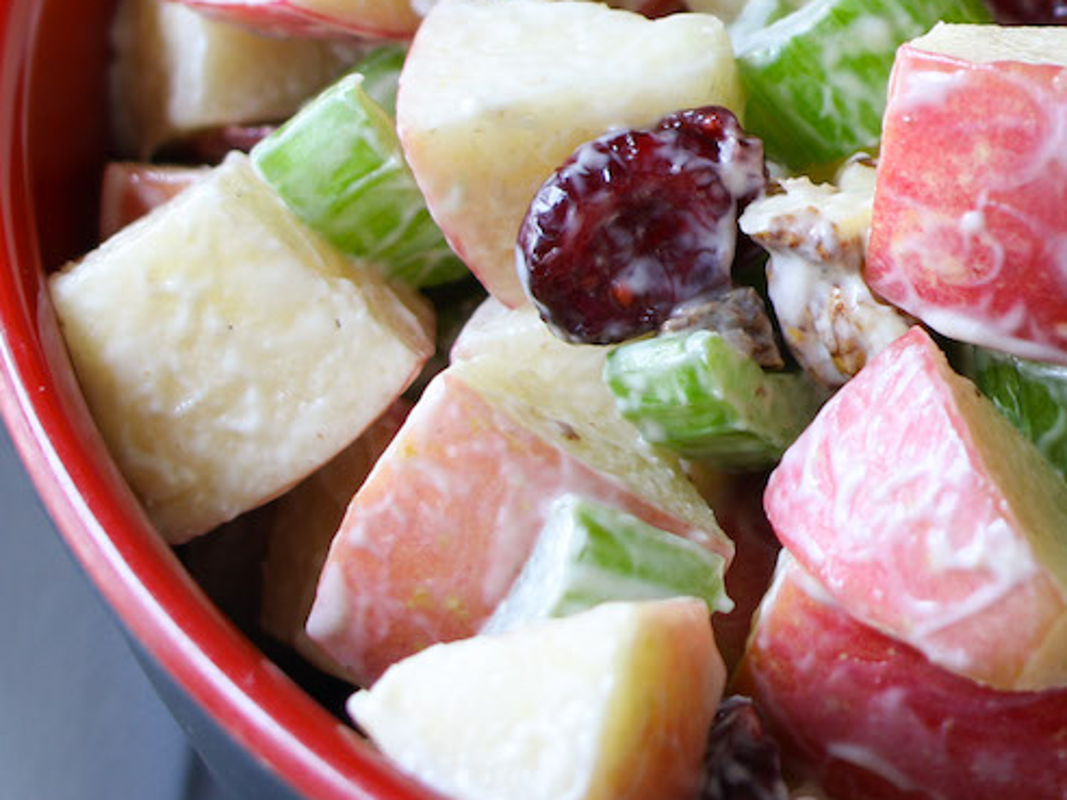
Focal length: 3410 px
What's the end-to-end length of the dried cranberry at x=638, y=224? Answer in m. Return JSON. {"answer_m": 0.015}
how wide would u say the dried cranberry at x=638, y=224 is
Answer in m. Return JSON. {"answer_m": 0.011}
What's the distance from my viewpoint to the diced apple at x=482, y=497? Answer in m. Return JSON. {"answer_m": 0.189}
What is the true 3D distance from the diced apple at x=482, y=497 to the dried cranberry at x=638, y=224? Answer in m. Return JSON. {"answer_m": 0.018}
